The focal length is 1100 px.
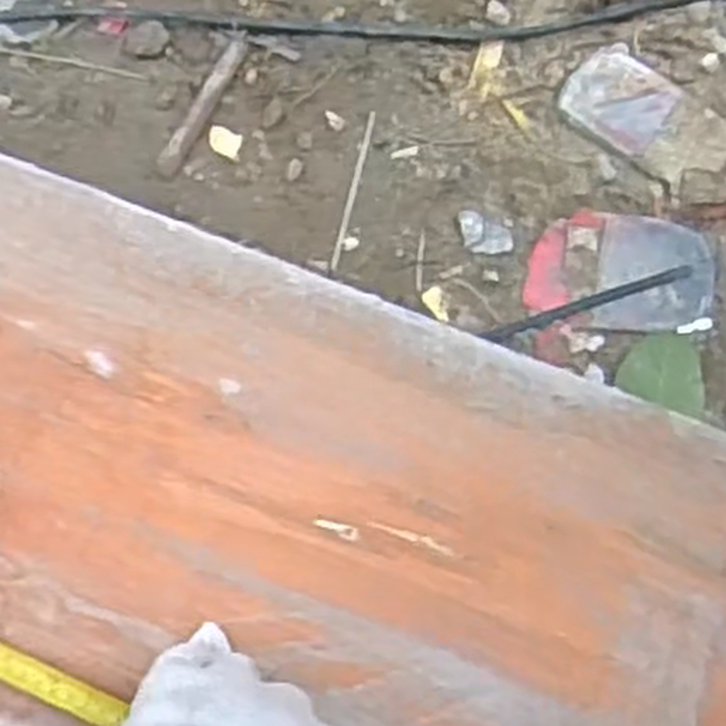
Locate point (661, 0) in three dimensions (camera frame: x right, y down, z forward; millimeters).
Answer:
(203, -247, 733)

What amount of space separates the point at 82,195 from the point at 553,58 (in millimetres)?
324

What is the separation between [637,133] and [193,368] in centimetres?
32.7

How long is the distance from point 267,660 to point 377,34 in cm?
41.0

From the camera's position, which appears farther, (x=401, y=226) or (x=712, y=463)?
(x=401, y=226)

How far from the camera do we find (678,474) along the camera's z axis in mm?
630

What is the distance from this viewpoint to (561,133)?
72.6 centimetres

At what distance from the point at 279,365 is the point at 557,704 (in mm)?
246

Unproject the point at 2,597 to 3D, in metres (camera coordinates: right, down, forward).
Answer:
(-0.206, 0.133, 0.644)

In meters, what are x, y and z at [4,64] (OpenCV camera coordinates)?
(-0.239, -0.200, 0.732)

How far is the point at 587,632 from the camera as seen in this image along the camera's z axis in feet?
2.027

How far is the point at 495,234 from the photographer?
71.7 cm

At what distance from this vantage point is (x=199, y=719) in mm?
520

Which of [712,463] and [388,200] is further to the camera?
[388,200]

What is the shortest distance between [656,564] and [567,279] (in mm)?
192

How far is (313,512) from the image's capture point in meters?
0.643

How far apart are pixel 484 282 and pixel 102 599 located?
30.3 cm

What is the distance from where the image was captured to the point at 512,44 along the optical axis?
73.8 centimetres

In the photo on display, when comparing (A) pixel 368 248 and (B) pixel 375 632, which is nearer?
(B) pixel 375 632

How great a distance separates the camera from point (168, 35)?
28.76 inches

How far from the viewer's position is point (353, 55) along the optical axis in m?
0.734
